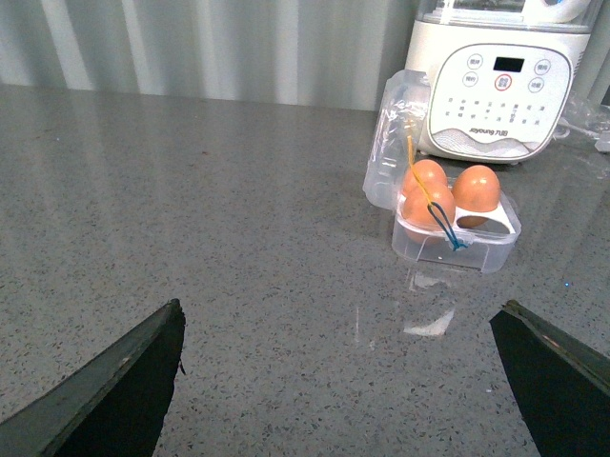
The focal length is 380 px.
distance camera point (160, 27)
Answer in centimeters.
~69.7 cm
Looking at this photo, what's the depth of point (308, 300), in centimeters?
~27.7 cm
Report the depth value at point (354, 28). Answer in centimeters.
~67.3 cm
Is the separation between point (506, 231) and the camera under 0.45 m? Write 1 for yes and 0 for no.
1
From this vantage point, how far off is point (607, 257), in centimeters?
~34.5 cm
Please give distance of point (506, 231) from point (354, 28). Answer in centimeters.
~51.7 cm
